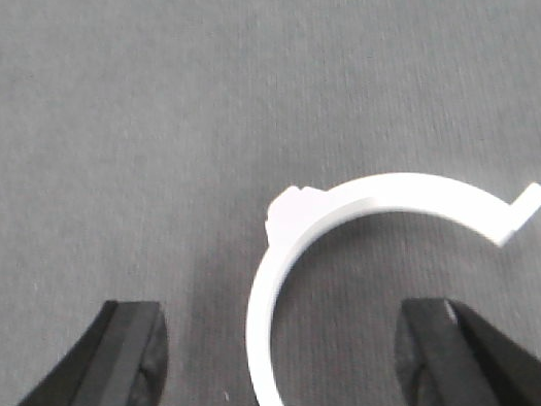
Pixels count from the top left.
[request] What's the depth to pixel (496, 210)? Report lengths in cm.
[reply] I'd estimate 20.2 centimetres.
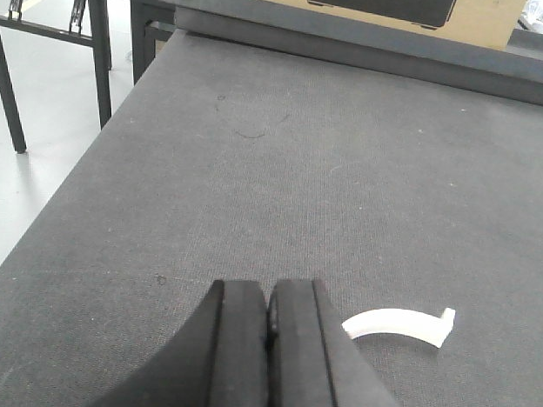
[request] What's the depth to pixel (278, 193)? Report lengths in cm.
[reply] I'd estimate 48.6 centimetres.
